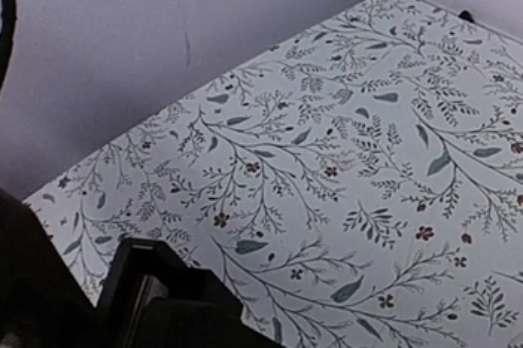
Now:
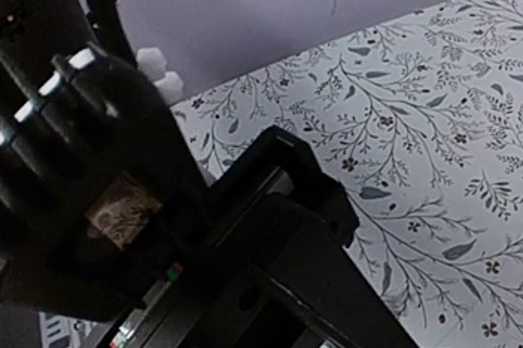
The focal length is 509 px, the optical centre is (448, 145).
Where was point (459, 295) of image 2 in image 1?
[356, 337]
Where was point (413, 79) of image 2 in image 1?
[275, 118]
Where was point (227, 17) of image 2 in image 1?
[80, 86]
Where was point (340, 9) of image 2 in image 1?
[195, 59]
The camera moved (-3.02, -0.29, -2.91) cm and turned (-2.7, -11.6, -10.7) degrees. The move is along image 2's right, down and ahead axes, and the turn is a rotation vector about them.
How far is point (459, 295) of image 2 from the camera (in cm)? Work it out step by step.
In image 1: (356, 337)
Lens distortion: too large to triangulate
Estimated depth ~ 43.5 cm
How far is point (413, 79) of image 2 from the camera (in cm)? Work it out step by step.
In image 1: (275, 118)
Lens distortion: too large to triangulate
Estimated depth ~ 64.2 cm
